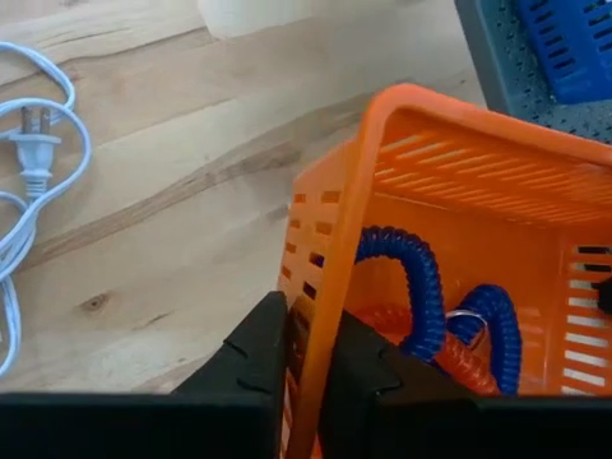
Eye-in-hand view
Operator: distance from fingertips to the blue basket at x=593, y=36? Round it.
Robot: Around 23 centimetres
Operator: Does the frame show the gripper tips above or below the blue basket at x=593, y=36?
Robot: Below
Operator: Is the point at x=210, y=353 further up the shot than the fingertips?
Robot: No
